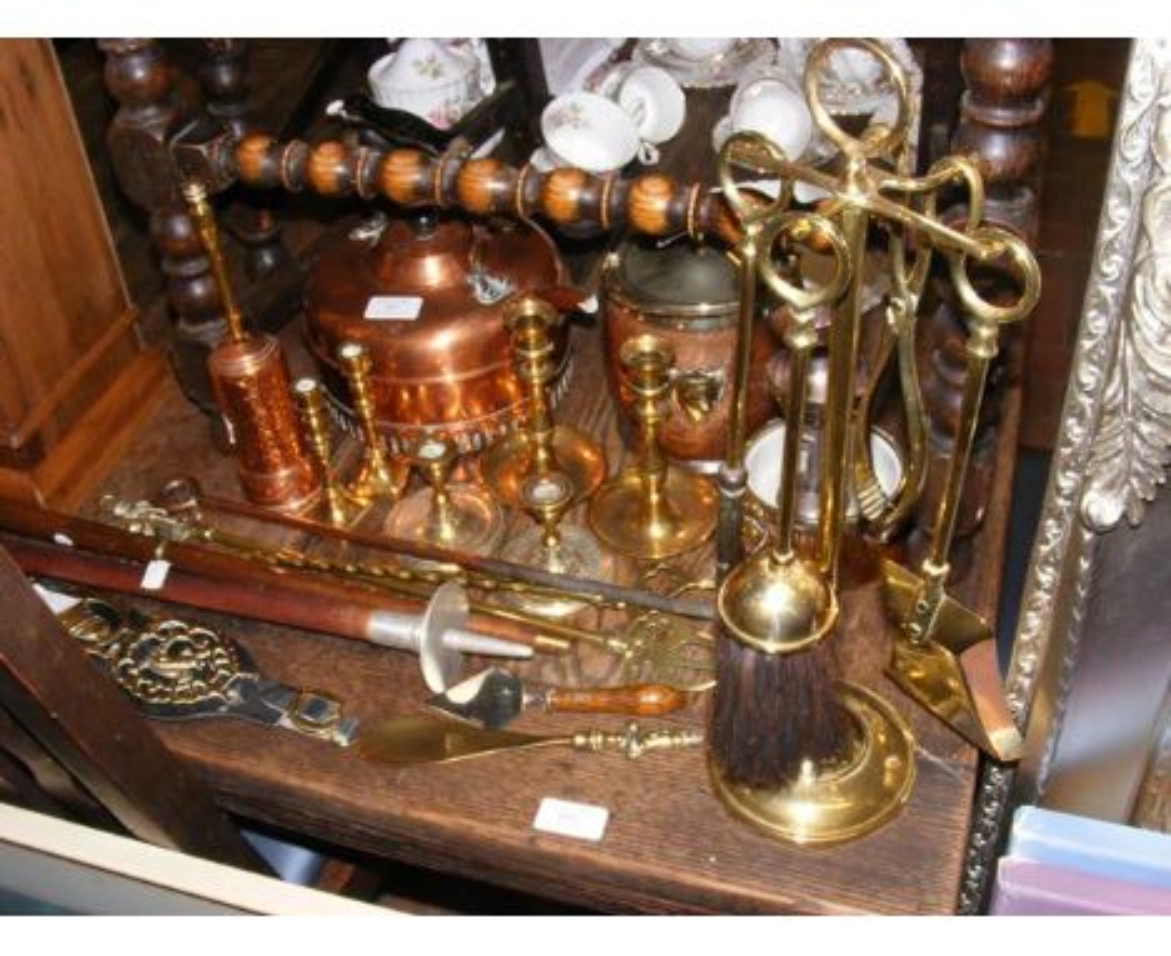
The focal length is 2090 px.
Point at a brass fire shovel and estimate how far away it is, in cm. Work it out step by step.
Position in the image: (919, 599)
Edges: (949, 724), (989, 228)
Size in the image = √((989 - 949)² + (724 - 228)²) = 498 px
Physical size ≈ 28.4 cm
Depth = focal length · physical size / size in the image = 2090 · 28.4 / 498 = 119.2 cm
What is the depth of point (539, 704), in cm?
131.7
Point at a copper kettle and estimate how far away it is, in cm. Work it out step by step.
Position in the image: (434, 321)
Edges: (309, 341), (579, 299)
Size in the image = √((579 - 309)² + (341 - 299)²) = 273 px
Physical size ≈ 19.0 cm
Depth = focal length · physical size / size in the image = 2090 · 19.0 / 273 = 145.5 cm
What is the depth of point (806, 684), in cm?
115.9
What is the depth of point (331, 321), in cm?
145.2
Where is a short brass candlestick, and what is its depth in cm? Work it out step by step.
Position in the image: (654, 484)
Edges: (646, 336), (656, 559)
Size in the image = √((656 - 646)² + (559 - 336)²) = 223 px
Physical size ≈ 15.3 cm
Depth = focal length · physical size / size in the image = 2090 · 15.3 / 223 = 143.4 cm
